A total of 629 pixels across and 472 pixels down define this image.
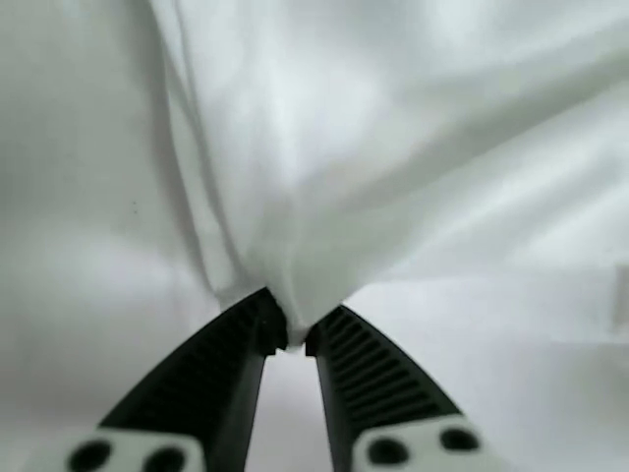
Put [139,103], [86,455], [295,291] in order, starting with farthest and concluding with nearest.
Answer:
[295,291] → [139,103] → [86,455]

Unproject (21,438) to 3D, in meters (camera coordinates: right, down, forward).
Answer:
(-0.112, 0.077, 0.169)

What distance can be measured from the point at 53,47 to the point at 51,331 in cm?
8.9

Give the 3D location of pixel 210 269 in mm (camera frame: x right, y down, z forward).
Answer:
(-33, 11, 140)

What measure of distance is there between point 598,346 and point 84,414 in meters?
0.186

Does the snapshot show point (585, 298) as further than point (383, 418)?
Yes

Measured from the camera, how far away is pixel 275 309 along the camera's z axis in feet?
0.444

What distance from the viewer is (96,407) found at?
6.39 inches

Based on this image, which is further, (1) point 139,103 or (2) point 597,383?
(2) point 597,383

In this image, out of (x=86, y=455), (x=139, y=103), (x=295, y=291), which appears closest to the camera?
(x=86, y=455)

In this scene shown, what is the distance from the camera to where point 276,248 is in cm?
14.4

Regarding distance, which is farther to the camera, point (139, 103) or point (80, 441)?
point (139, 103)

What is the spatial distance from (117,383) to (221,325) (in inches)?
2.47

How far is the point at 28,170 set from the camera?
119 millimetres

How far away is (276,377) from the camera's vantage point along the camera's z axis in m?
0.158

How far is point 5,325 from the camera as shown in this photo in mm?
143

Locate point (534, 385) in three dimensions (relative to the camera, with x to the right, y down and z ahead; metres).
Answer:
(0.081, 0.055, 0.163)

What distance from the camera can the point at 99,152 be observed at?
117mm

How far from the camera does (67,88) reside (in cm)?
10.9

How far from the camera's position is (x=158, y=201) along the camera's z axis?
0.407 ft

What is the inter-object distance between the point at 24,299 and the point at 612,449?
0.752 feet

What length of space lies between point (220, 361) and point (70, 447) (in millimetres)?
37

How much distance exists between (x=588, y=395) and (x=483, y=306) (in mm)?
63
